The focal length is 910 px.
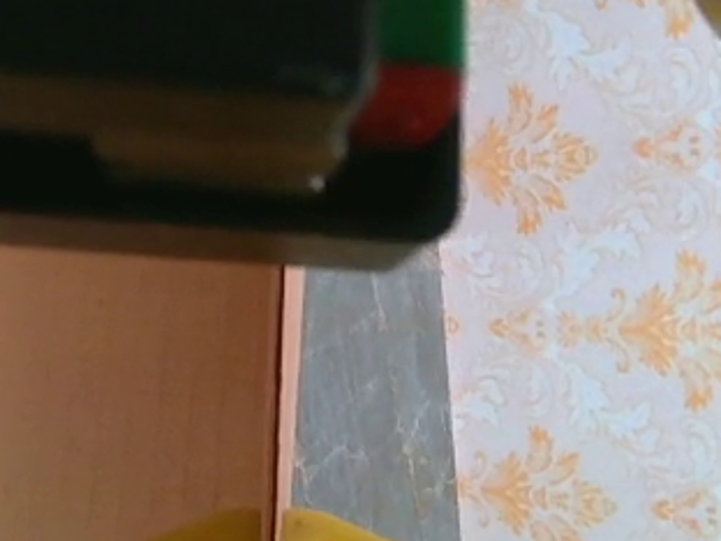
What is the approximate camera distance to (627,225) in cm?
36.4

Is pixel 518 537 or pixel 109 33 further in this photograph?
pixel 518 537

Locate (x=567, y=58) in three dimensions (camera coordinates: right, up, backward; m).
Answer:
(0.082, 0.084, -0.364)

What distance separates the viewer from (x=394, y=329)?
35.5 cm

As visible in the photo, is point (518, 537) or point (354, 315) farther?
point (518, 537)

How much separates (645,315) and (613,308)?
1.2 centimetres

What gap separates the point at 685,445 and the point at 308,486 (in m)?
0.158

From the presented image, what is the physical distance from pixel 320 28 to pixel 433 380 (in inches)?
14.19

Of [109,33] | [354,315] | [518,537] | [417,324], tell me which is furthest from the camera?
[518,537]

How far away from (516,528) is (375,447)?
0.099 metres

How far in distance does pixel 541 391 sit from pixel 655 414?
45 mm

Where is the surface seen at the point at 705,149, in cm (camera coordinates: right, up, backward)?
(12.8, 4.6, -34.6)

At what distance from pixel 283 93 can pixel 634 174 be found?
34.8 cm

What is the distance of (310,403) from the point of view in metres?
0.301

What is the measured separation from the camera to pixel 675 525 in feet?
1.223

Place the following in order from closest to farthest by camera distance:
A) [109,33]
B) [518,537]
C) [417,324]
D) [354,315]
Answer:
[109,33], [354,315], [417,324], [518,537]

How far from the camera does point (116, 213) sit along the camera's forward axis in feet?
0.127

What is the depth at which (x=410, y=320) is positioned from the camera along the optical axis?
0.365m

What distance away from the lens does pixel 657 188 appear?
356 mm

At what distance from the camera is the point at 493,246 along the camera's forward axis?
1.276 feet

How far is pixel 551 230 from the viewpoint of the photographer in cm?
37.7

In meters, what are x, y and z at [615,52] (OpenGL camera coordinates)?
(0.098, 0.085, -0.355)
